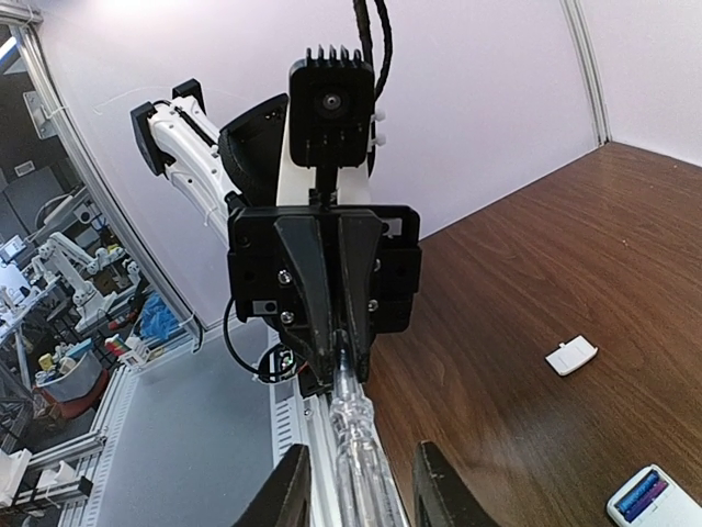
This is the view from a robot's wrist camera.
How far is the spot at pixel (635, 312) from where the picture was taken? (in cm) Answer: 33.6
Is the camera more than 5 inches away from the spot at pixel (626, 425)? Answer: yes
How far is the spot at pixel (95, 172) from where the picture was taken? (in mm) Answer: 540
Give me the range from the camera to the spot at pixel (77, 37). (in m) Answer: 0.436
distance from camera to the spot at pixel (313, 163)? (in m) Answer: 0.165
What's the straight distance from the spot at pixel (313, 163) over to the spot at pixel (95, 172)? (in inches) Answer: 23.3
